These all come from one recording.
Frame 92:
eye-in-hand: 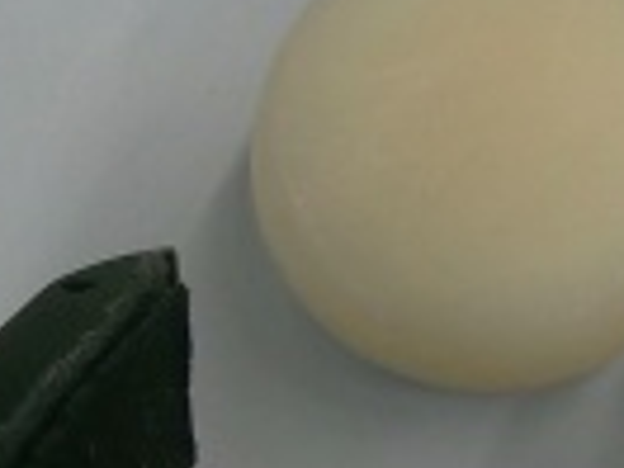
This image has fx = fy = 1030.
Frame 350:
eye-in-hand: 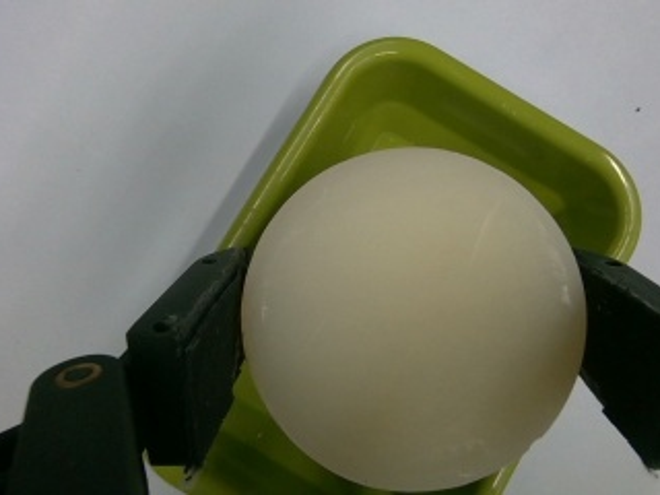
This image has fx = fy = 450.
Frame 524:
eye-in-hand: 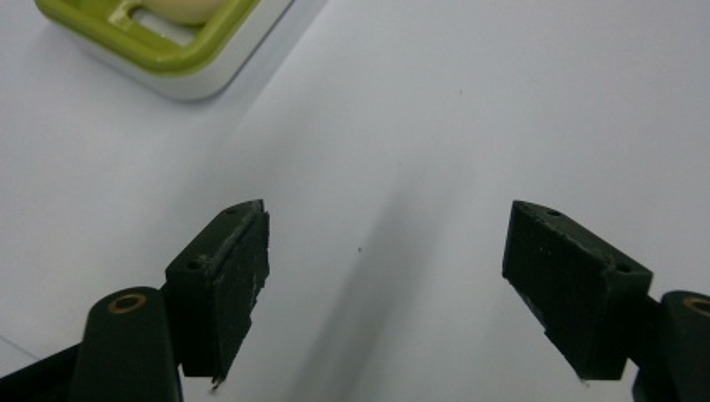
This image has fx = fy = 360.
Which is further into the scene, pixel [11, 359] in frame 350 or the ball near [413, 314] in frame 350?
Probably pixel [11, 359] in frame 350.
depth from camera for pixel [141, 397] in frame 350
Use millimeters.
Roughly 69 mm.
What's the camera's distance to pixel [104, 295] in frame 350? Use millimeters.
I'd estimate 150 mm.
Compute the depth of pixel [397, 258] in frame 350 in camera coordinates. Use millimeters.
I'd estimate 77 mm.
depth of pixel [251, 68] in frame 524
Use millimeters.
Somewhere near 187 mm.
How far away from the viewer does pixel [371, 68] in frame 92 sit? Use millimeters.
I'd estimate 137 mm.
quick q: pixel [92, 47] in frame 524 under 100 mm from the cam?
Nope
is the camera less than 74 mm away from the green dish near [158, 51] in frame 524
Nope
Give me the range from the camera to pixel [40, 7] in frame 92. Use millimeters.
I'd say 197 mm.
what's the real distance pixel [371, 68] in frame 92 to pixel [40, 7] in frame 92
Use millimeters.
About 85 mm apart.
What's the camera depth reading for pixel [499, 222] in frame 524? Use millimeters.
About 170 mm.
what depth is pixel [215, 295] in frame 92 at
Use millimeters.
Around 174 mm.
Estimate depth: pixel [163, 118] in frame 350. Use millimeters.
Estimated at 153 mm.
